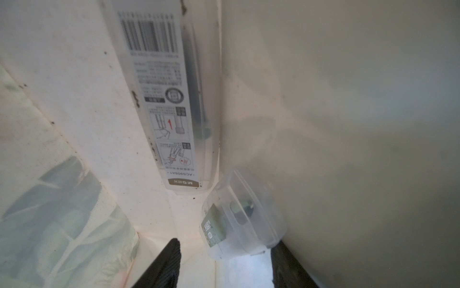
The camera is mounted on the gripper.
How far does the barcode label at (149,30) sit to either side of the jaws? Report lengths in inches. 1.0 in to the left.
